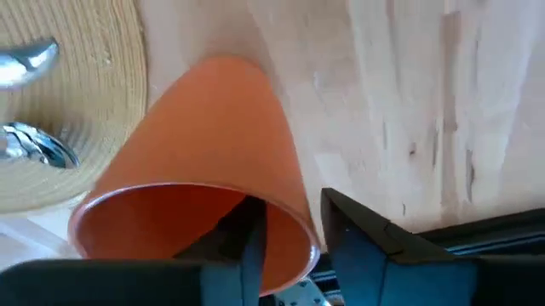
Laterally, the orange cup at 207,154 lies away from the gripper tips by 29 millimetres to the left.
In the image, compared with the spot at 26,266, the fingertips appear higher.
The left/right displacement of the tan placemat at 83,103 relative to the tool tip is 122 millimetres to the left.
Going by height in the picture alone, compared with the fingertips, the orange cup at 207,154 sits higher.
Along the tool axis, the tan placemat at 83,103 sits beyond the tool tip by 69 millimetres.
